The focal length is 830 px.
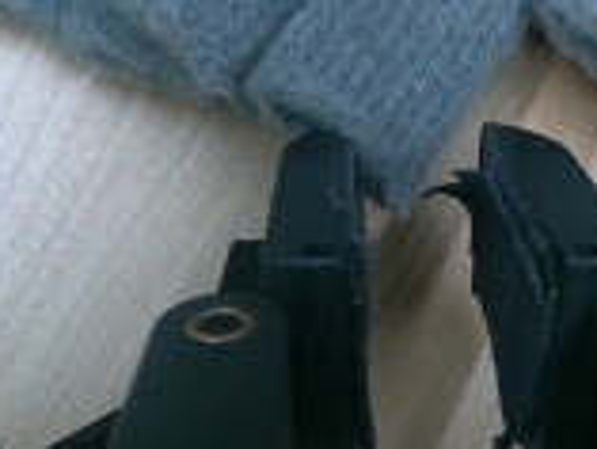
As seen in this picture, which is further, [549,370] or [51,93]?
[51,93]

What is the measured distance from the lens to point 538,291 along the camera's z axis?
79mm

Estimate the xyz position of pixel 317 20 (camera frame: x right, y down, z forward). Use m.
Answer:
(0.003, -0.025, 0.103)

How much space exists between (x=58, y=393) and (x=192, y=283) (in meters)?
0.023

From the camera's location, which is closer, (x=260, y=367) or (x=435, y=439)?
(x=260, y=367)

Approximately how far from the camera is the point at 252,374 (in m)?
0.068

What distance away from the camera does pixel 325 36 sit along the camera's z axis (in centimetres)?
10.3

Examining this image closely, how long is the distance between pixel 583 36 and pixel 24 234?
81mm

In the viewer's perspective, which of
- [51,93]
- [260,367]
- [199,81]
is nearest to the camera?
[260,367]

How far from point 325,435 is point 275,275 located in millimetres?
16

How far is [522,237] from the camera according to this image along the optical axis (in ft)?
0.277

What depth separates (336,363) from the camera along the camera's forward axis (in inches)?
3.06

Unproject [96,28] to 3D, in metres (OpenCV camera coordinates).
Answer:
(-0.025, -0.025, 0.106)

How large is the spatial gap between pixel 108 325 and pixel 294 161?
0.131 ft

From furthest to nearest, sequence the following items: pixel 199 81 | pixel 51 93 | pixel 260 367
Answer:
pixel 51 93 → pixel 199 81 → pixel 260 367

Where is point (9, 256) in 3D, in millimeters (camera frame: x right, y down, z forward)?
(-40, 5, 119)

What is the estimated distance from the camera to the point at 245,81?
103 millimetres

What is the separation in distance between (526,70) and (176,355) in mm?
66

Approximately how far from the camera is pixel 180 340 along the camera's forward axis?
2.87 inches

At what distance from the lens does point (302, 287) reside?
77 mm

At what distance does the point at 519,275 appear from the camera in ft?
0.277

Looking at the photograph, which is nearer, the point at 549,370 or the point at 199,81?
the point at 549,370
